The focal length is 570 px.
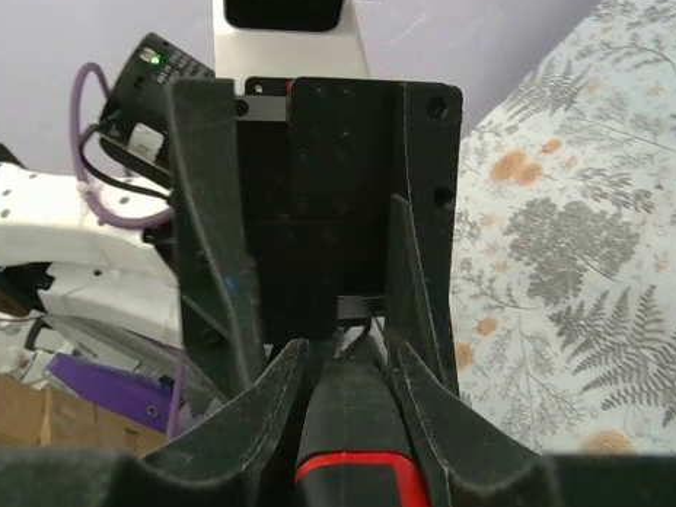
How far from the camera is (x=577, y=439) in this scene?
1.324 feet

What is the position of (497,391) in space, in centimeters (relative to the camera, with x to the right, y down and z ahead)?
(13.7, 11.8, 48.1)

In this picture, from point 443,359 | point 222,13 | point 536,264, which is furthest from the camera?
point 536,264

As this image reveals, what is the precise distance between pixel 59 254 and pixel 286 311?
273 mm

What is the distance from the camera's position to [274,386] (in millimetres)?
107

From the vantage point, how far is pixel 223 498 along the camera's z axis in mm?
51

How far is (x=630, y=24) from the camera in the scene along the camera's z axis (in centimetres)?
63.8

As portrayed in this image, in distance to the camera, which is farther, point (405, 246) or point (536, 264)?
point (536, 264)

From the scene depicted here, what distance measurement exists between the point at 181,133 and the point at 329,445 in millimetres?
129

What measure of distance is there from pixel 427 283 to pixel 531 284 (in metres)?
0.375

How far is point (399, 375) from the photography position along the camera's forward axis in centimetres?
11.4

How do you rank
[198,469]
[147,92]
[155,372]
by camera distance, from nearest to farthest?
1. [198,469]
2. [147,92]
3. [155,372]

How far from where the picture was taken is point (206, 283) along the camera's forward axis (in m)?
0.203

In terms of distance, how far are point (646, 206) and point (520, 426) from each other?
0.706ft

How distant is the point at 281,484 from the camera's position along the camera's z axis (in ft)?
0.278

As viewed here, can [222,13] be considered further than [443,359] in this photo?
Yes

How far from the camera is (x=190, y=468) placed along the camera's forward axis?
0.069 metres

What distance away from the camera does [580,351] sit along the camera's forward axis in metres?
0.444

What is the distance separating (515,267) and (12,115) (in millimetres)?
590

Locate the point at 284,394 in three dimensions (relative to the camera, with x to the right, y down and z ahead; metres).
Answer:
(-0.010, 0.025, 0.103)

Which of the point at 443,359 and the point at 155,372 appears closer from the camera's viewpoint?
the point at 443,359

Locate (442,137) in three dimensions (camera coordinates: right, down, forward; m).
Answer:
(0.036, -0.040, 0.200)

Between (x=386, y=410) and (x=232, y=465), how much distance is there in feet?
0.110
